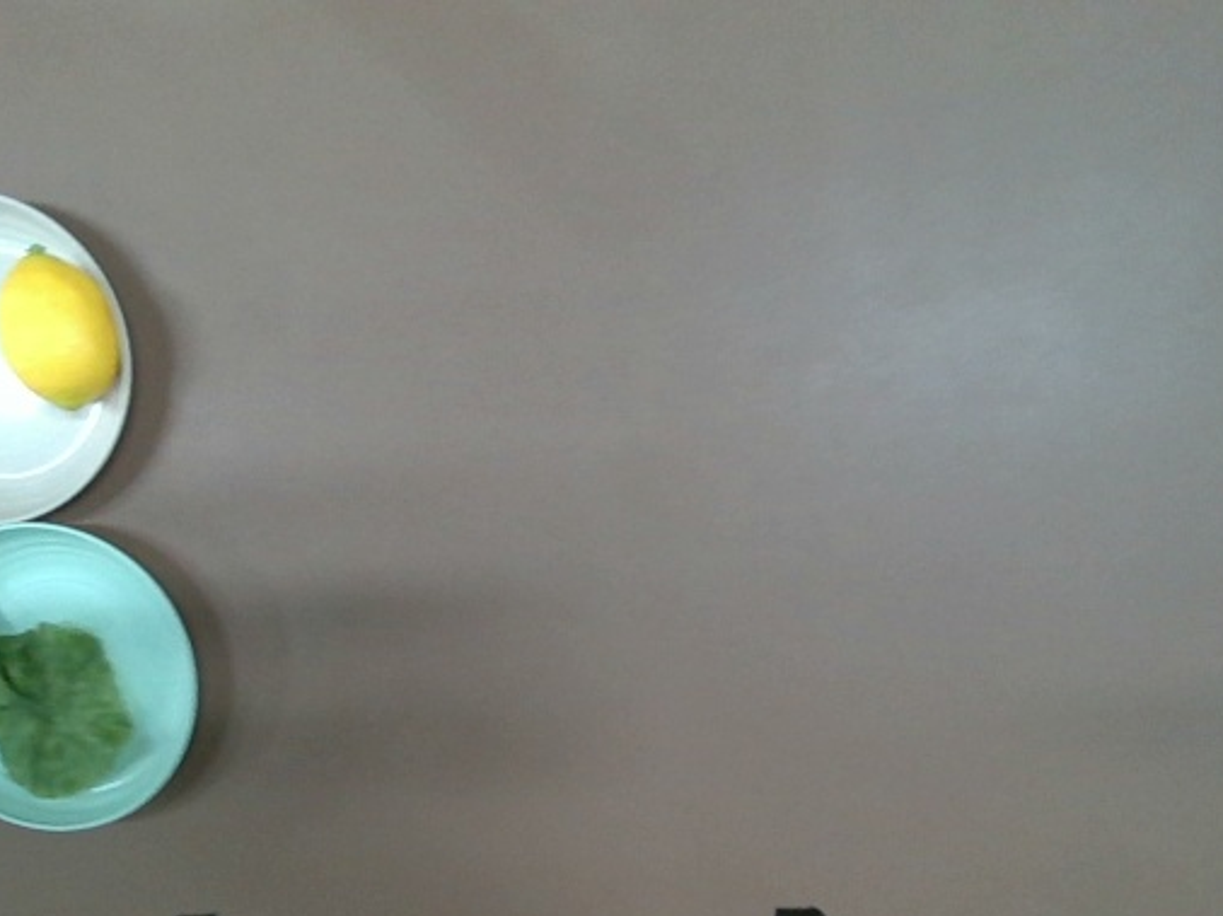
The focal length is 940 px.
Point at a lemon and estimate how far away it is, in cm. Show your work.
Pixel: (56, 325)
Opposite edges: (17, 371), (101, 287)
Size in the image = √((101 − 17)² + (371 − 287)²) = 119 px
Actual size ≈ 6.5 cm
Distance from the camera = focal length × actual size / size in the image = 940 × 6.5 / 119 = 51.3 cm
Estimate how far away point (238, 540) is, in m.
0.58
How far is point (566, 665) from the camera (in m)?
0.57
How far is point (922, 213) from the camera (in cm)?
52.2
